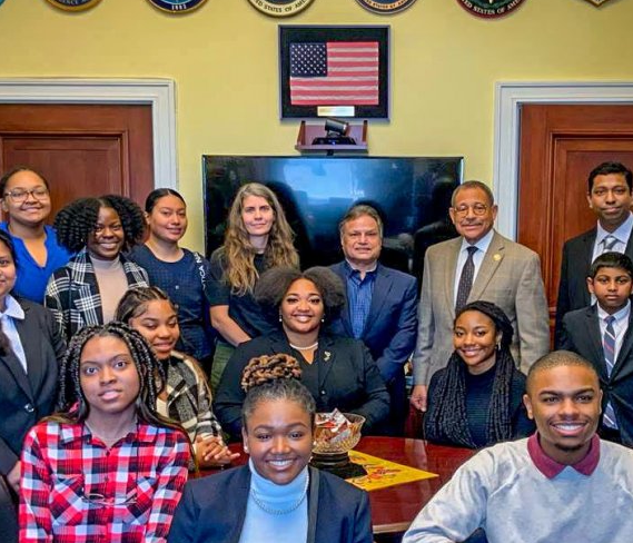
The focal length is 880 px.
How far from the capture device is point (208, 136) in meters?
4.30

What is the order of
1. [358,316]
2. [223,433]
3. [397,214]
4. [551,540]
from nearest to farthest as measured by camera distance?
[551,540], [223,433], [358,316], [397,214]

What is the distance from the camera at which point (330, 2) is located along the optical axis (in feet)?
14.1

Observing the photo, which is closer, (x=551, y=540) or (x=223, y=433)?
(x=551, y=540)

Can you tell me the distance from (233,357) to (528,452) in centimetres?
134

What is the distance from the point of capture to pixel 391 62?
14.1ft

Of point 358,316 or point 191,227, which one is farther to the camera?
point 191,227

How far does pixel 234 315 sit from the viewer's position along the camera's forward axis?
349 centimetres

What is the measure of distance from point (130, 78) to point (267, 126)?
692 millimetres

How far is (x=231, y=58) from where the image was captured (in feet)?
14.0

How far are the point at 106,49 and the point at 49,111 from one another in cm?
41

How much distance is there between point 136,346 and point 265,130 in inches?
90.2

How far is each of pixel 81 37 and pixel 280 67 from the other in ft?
3.15

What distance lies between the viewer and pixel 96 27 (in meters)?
4.24

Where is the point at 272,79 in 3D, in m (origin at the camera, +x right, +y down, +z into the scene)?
(-0.22, -0.92, 4.29)

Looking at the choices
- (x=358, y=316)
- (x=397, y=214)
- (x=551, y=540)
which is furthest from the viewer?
(x=397, y=214)

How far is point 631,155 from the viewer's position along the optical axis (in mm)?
4414

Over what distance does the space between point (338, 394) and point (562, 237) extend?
192cm

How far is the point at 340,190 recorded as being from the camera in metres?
4.20

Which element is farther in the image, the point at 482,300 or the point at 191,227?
the point at 191,227

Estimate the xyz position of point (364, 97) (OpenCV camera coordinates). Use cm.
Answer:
(23, -83, 430)

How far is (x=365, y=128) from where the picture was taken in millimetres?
4293

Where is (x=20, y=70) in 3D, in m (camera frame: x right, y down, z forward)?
(-1.41, -0.96, 4.22)
